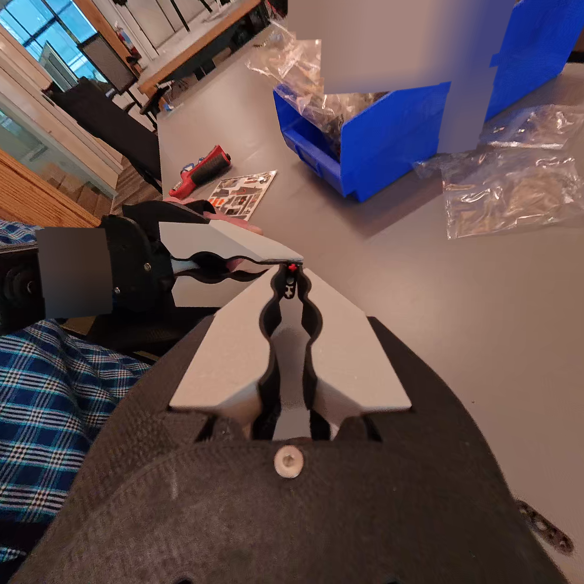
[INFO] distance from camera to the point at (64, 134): 134.7 inches
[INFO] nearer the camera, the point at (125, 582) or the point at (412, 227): the point at (125, 582)
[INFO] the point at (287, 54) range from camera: 11.5 inches
